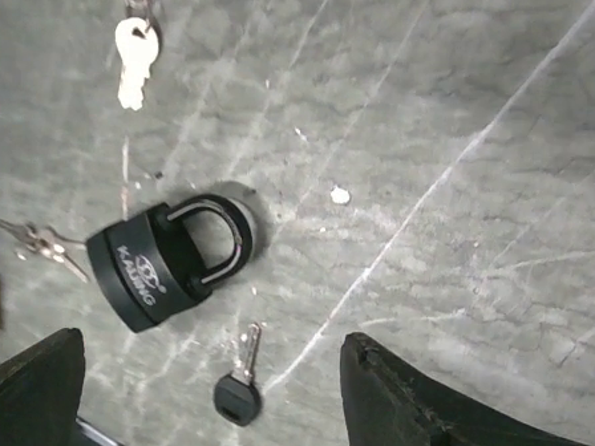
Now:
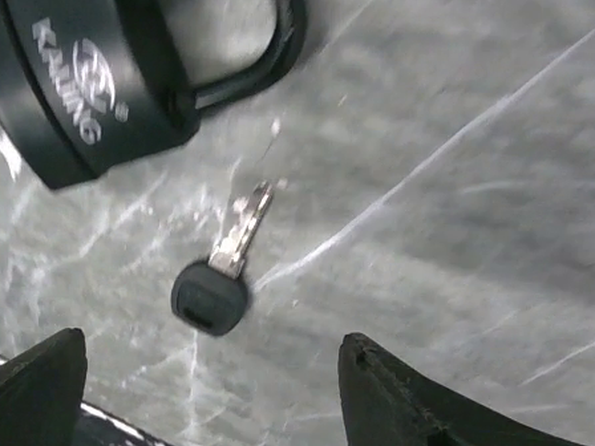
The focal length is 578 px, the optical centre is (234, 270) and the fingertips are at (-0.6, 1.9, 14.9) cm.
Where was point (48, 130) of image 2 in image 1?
[128, 298]
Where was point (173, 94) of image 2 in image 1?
[189, 277]
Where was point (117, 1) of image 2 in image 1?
[153, 232]
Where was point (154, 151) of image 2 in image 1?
[187, 308]
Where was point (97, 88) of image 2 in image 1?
[149, 276]
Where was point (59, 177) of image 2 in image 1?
[136, 324]
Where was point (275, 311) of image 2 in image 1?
[277, 408]
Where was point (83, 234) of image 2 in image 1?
[163, 358]
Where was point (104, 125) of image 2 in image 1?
[155, 295]
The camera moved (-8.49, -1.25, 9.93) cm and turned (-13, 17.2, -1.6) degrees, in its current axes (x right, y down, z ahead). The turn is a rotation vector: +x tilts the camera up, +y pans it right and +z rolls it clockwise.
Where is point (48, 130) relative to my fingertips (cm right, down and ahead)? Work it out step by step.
Match in image 1: (128, 298)
Lens distortion: small
Corrected for the turn = (128, 298) rotated by (13, -17.2, 1.6) degrees = (-71, 154)
Parallax in x = -71 − 48 = -119 px
Pixels from centre = -71 − 234 = -305 px
Depth = (focal length × move right − pixels from centre × move ahead) ÷ parallax = (578 × (-8.49) − (-305) × 9.93) ÷ (-119) = (-4907.22 − (-3028.65)) ÷ (-119) = -1878.57 ÷ (-119) = 15.8 cm
Right of the camera = (x − centre x) × depth ÷ focal length = (48 − 234) × 15.8 ÷ 578 = -5.1 cm
Down from the camera = (y − centre y) × depth ÷ focal length = (130 − 270) × 15.8 ÷ 578 = -3.8 cm
From the fingertips = (right, down, depth) − fingertips = (-5.1, -3.8, 15.8) − (-0.6, 1.9, 14.9) = (-4.5, -5.7, 0.9) cm
Between the fingers? no
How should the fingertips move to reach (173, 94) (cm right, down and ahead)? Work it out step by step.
Match in image 1: (189, 277)
Lens distortion: small
Corrected for the turn = (189, 277) rotated by (13, -17.2, 1.6) degrees = (2, 134)
Parallax in x = 2 − 173 = -171 px
Pixels from centre = 2 − 234 = -232 px
Depth = (focal length × move right − pixels from centre × move ahead) ÷ parallax = (578 × (-8.49) − (-232) × 9.93) ÷ (-171) = (-4907.22 − (-2303.76)) ÷ (-171) = -2603.46 ÷ (-171) = 15.2 cm
Right of the camera = (x − centre x) × depth ÷ focal length = (173 − 234) × 15.2 ÷ 578 = -1.6 cm
Down from the camera = (y − centre y) × depth ÷ focal length = (94 − 270) × 15.2 ÷ 578 = -4.6 cm
From the fingertips = (right, down, depth) − fingertips = (-1.6, -4.6, 15.2) − (-0.6, 1.9, 14.9) = (-1.0, -6.5, 0.3) cm
Between the fingers? no
